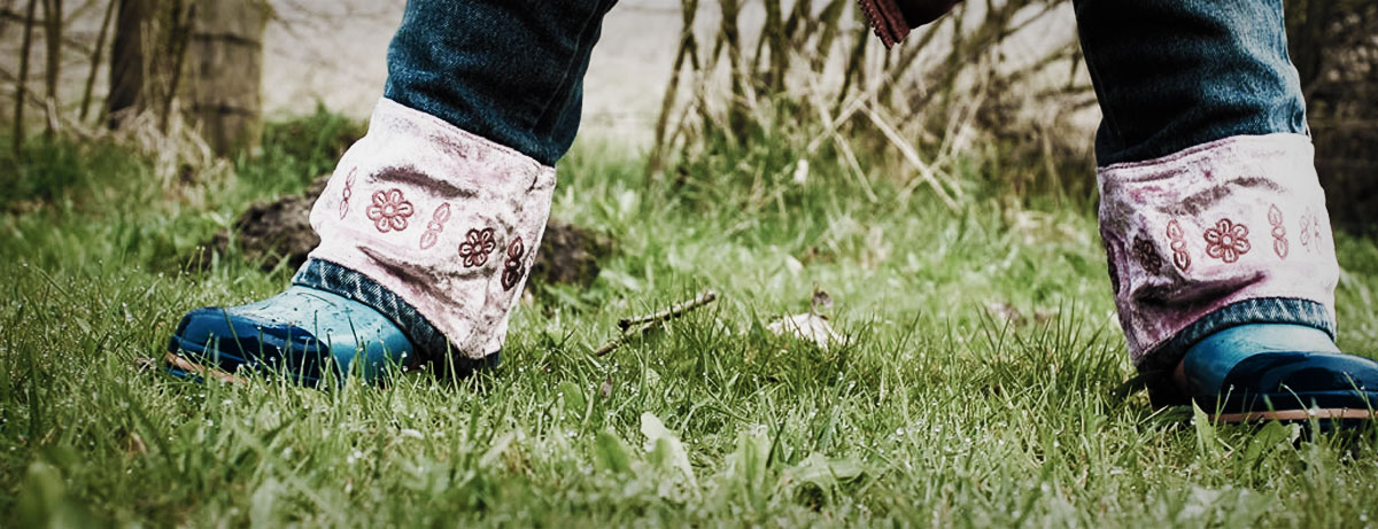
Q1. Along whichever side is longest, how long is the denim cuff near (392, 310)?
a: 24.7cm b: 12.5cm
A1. b

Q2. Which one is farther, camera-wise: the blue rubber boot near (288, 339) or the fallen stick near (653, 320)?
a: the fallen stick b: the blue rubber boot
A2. a

